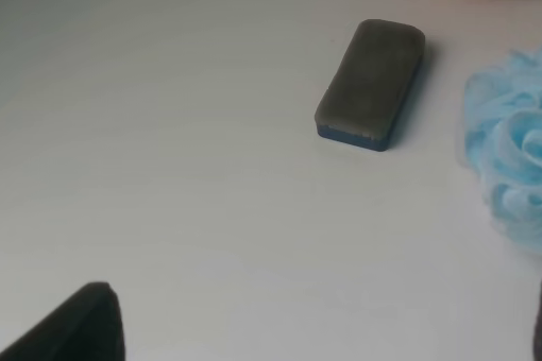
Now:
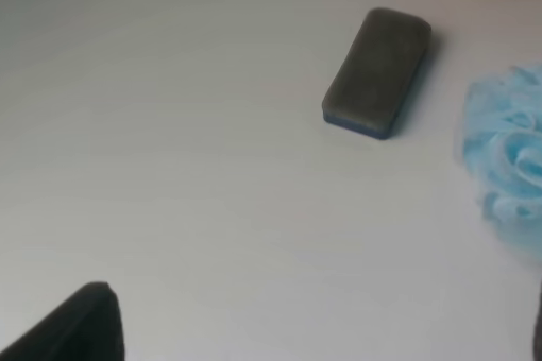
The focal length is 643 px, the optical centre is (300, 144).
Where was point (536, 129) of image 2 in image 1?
[541, 107]
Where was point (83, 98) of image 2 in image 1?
[67, 126]
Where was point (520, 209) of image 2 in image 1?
[532, 198]
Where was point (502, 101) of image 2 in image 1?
[502, 86]
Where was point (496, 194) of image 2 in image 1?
[505, 185]
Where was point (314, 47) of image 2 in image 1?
[305, 64]
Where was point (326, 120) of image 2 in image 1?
[321, 134]
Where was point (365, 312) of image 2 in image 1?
[371, 329]
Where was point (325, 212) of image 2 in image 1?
[323, 226]
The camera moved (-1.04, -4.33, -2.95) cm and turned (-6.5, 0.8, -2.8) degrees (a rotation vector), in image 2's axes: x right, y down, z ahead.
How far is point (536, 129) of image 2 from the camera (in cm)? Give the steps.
In image 1: (541, 107)
Lens distortion: small
With the camera's turn undone = (541, 107) rotated by (6.5, -0.8, 2.8) degrees = (537, 45)
Parallax in y = 45 - 129 = -84 px
Pixels from centre = 45 - 144 = -99 px
Depth = (focal length · move down - pixels from centre · move ahead) / parallax = (643 · (-4.33) - (-99) · (-2.95)) / (-84) = (-2784.19 - 292.05) / (-84) = -3076.24 / (-84) = 36.6 cm
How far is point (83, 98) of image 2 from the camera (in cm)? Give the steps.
In image 1: (67, 126)
Lens distortion: small
With the camera's turn undone = (67, 126) rotated by (6.5, -0.8, 2.8) degrees = (57, 40)
Parallax in y = 40 - 98 = -58 px
Pixels from centre = 40 - 144 = -104 px
Depth = (focal length · move down - pixels from centre · move ahead) / parallax = (643 · (-4.33) - (-104) · (-2.95)) / (-58) = (-2784.19 - 306.8) / (-58) = -3090.99 / (-58) = 53.3 cm
